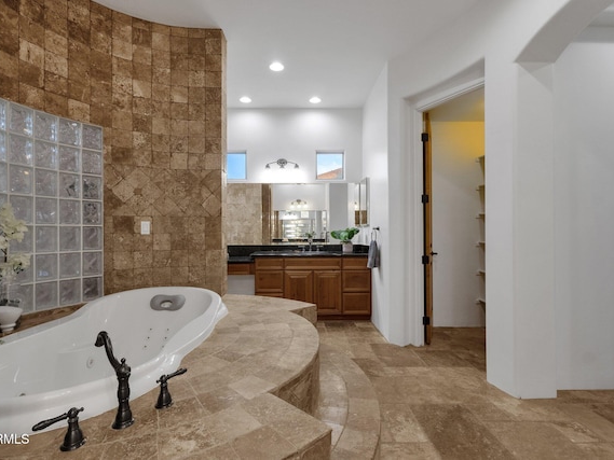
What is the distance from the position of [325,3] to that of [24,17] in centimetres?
201

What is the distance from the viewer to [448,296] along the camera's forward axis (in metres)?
3.66

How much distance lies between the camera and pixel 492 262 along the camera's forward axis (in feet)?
7.45

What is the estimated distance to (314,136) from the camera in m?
4.41

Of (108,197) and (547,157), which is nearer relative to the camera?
(547,157)

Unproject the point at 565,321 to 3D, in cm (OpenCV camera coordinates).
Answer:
(176, 62, 222)

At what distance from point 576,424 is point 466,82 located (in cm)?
242

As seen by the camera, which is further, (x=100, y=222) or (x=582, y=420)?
(x=100, y=222)

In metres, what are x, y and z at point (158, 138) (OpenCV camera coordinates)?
(-1.25, -0.77, 2.63)

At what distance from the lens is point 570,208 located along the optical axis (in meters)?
2.23

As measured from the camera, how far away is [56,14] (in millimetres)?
2142

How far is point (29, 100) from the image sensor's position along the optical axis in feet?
6.57

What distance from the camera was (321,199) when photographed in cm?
445

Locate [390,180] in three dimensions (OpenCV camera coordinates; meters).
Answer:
(0.80, -0.48, 3.11)

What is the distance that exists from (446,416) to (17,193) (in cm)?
296

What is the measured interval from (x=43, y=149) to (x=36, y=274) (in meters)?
0.85

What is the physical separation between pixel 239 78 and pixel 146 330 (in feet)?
9.02

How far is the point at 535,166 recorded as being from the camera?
82.1 inches

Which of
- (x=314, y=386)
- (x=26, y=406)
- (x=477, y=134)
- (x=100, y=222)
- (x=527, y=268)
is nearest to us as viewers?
(x=26, y=406)

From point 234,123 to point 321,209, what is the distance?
1.68 meters

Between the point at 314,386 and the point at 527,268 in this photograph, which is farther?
the point at 527,268

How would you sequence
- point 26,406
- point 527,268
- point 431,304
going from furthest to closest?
point 431,304 → point 527,268 → point 26,406

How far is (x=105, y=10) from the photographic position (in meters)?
2.41
